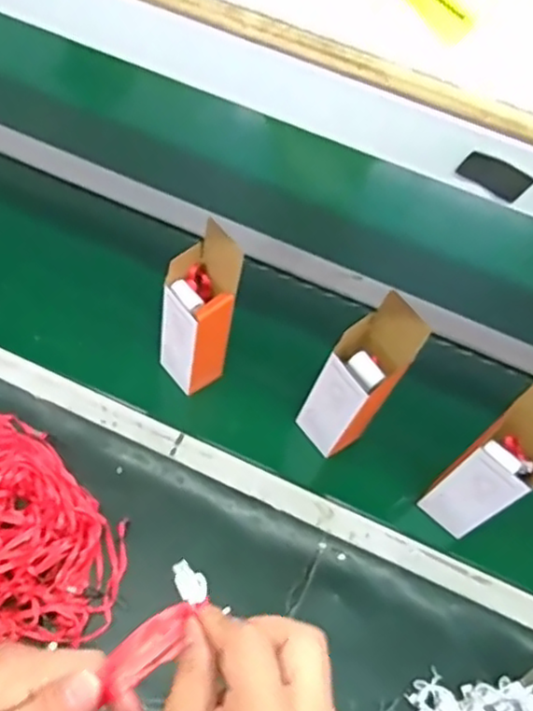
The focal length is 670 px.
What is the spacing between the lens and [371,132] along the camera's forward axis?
0.414 meters

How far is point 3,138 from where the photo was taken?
3.538 ft

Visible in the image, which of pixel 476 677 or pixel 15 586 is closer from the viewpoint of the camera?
pixel 15 586

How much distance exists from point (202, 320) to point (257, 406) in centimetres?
19.3

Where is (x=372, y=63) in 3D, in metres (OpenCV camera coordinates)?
(0.055, -0.154, 0.387)

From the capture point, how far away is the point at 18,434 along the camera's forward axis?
0.789 metres

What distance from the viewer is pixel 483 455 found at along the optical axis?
0.716 meters

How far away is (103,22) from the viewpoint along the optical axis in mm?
436

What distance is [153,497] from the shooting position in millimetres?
780

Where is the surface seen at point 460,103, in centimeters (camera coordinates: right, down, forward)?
(10.1, -13.2, 38.8)

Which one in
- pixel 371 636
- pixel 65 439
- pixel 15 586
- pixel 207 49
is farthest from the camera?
pixel 65 439

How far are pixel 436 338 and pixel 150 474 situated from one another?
45.4 cm

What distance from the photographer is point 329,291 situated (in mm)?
994

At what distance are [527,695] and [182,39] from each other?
0.722m

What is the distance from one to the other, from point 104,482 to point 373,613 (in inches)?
13.70

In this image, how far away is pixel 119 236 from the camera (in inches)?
41.42

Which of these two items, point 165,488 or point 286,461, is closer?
point 165,488

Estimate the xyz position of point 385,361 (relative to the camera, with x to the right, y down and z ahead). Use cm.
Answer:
(12.2, 0.9, 73.1)

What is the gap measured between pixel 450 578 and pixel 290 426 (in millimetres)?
265

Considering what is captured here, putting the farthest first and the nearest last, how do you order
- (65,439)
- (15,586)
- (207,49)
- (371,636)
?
(65,439)
(371,636)
(15,586)
(207,49)

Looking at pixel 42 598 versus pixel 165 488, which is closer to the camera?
pixel 42 598

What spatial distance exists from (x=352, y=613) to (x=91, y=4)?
0.642 meters

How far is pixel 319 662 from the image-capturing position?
1.038ft
